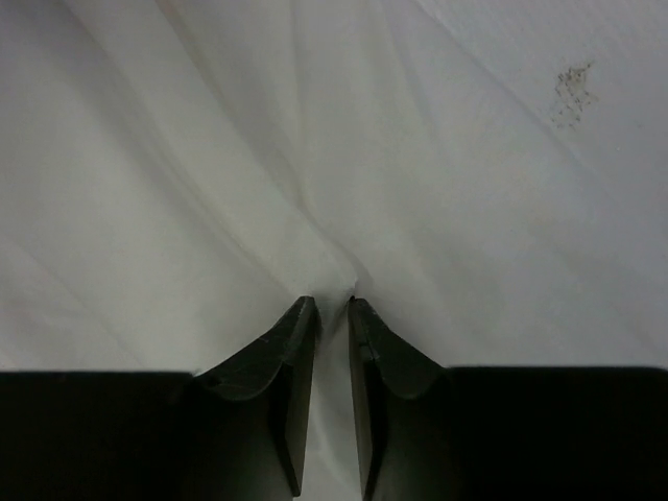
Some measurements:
please estimate depth for point (186,146)
=> 15.7 cm.
What's the distance from my viewpoint to point (97,278)?
=> 16.6 cm.
Quick sanity check: point (576,340) more than 9 cm out from the camera? (yes/no)
=> Yes.
Could you estimate how far point (147,215) is from the camera?
=> 16.0 cm.
From where this photo was taken, how far away is point (304,334)?
=> 11.1 cm.
camera to point (141,63) distance pls
=> 15.9 cm.
Let me know the depth of point (142,23).
=> 15.7 cm.
Taking depth into account, what's the distance between point (142,23) and point (304,334)?
=> 13.6 cm.
